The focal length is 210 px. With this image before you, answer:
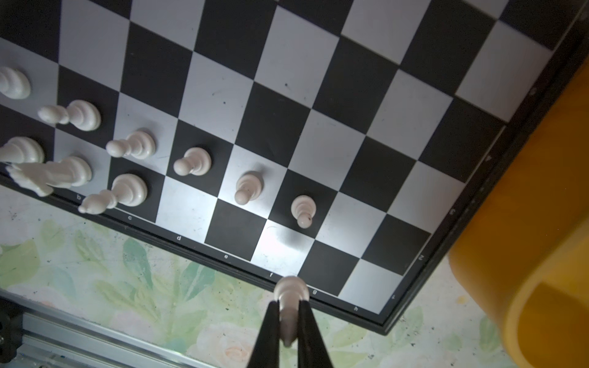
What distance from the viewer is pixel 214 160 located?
0.424ft

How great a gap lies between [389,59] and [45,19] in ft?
0.611

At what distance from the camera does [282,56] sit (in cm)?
11.2

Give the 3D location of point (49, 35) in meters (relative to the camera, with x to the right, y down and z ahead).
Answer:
(-0.131, -0.082, 0.113)

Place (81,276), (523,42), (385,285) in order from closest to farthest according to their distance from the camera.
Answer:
(523,42) → (385,285) → (81,276)

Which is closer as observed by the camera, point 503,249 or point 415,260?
point 503,249

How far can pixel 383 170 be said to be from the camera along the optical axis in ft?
0.419

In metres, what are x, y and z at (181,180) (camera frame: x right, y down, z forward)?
(-0.069, -0.008, 0.134)

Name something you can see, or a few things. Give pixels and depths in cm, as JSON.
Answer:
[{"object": "white pawn", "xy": [291, 288], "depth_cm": 10.5}, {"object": "board", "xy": [322, 149], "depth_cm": 12.5}]

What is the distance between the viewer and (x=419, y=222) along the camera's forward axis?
0.137 metres

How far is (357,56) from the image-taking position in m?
0.111

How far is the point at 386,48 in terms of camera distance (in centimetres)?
10.9

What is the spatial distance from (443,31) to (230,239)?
6.58 inches

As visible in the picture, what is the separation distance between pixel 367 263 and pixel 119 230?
0.580 feet

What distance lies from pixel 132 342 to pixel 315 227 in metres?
0.222

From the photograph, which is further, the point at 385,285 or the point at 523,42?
the point at 385,285

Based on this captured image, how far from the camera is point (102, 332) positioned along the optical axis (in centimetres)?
20.4

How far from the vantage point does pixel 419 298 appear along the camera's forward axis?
17.9 cm
